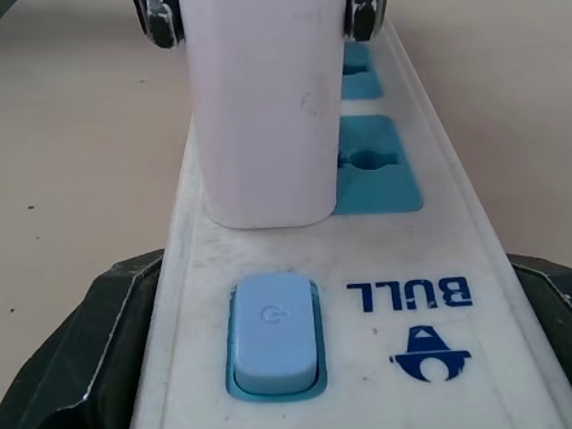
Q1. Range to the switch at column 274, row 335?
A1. It's roughly 68 millimetres from the lens.

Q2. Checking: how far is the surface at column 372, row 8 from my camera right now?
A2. I'd estimate 71 millimetres.

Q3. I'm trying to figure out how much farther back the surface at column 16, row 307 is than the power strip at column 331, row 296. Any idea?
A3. Just about 56 millimetres.

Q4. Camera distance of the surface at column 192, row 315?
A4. Close to 72 millimetres.

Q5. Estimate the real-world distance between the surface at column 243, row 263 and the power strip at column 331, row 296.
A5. About 15 millimetres.

